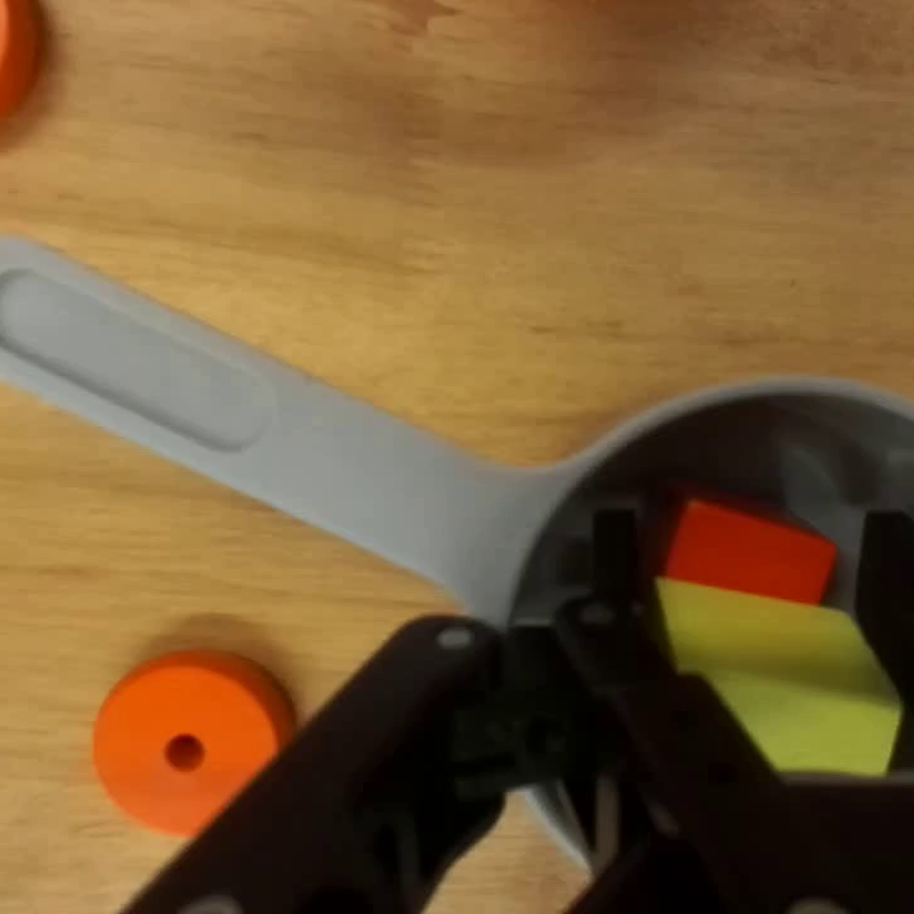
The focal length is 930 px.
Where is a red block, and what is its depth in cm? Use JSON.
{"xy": [782, 560], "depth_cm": 16.7}
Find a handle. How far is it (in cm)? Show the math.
Position in the image: (53, 328)
Edge pixels: (210, 476), (265, 356)
Size in pixels = sqrt((265 - 210)^2 + (476 - 356)^2) = 132 px
Physical size ≈ 2.6 cm
Depth = focal length * physical size / size in pixels = 930 * 2.6 / 132 = 18.3 cm
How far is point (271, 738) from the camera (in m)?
0.18
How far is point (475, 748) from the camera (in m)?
0.11
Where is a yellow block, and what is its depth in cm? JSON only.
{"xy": [810, 706], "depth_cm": 13.9}
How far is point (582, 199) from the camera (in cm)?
18.2
